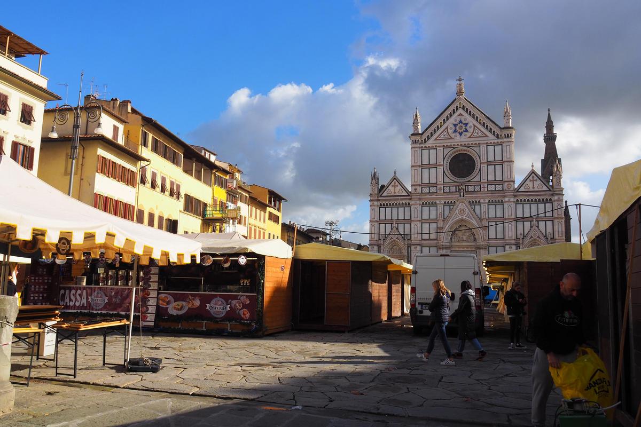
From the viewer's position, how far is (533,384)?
527 centimetres

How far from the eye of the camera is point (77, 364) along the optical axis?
849 cm

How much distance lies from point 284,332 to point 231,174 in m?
34.3

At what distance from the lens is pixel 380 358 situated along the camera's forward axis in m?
10.6

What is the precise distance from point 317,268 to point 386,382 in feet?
38.9

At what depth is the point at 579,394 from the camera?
4703mm

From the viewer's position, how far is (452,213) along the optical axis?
6362cm

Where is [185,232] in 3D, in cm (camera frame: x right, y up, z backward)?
(-1037, -145, -3947)

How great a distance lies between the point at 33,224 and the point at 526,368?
861 cm

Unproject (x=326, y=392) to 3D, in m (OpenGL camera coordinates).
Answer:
(0.08, -2.46, -7.07)

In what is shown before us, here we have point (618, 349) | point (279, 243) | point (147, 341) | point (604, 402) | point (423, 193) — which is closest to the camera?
point (604, 402)

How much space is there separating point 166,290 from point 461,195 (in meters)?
54.2

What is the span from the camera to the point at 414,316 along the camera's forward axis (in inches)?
613

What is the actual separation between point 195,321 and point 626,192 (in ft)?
39.1

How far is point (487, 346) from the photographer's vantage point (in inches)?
533

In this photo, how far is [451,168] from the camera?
2576 inches

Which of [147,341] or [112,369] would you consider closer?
[112,369]

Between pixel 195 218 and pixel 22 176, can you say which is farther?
pixel 195 218

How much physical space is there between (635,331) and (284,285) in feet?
37.5

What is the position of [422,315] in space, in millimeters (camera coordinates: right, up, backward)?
(3100, -3100, -15617)

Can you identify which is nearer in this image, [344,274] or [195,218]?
[344,274]

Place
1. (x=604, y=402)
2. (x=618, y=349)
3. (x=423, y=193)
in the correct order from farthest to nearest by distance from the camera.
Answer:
(x=423, y=193)
(x=618, y=349)
(x=604, y=402)

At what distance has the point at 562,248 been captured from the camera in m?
15.7
